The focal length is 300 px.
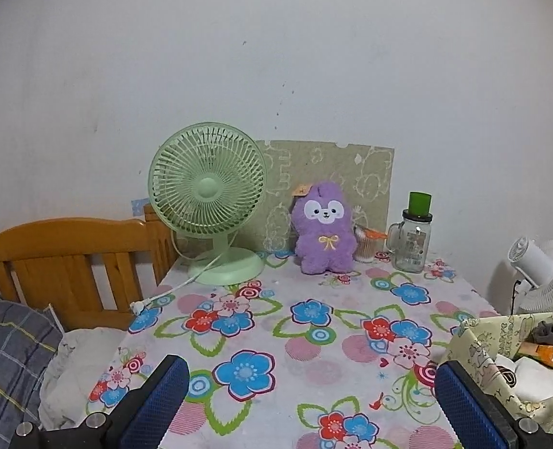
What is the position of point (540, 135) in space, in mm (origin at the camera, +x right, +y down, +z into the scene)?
(854, -353, 667)

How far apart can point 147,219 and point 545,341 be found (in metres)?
0.841

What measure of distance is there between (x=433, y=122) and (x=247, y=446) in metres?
0.810

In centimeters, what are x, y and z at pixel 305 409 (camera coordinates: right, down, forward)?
(3.0, 21.4, 29.6)

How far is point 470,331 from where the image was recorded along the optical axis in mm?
272

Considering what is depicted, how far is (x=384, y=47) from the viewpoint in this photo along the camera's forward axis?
2.067ft

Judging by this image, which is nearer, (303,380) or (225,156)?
(303,380)

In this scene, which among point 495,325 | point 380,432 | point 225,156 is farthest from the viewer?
point 225,156

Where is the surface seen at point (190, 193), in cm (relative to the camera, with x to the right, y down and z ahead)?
(-15.0, -5.6, 50.2)

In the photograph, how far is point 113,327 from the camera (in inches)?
31.17

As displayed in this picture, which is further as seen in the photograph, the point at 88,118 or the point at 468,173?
the point at 468,173

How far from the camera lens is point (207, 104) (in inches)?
26.52

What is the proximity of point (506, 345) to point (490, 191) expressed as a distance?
24.09 inches

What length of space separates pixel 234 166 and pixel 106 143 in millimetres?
443

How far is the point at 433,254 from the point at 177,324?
69.1 cm

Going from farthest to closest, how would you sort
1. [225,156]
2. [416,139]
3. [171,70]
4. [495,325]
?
[416,139]
[171,70]
[225,156]
[495,325]

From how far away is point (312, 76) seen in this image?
0.658 metres

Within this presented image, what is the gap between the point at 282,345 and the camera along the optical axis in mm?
414

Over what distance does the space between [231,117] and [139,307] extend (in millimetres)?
471

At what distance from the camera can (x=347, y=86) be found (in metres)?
0.664

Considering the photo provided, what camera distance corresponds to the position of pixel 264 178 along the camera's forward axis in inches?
21.34

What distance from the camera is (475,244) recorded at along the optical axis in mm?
779

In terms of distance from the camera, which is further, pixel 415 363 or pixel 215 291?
pixel 215 291
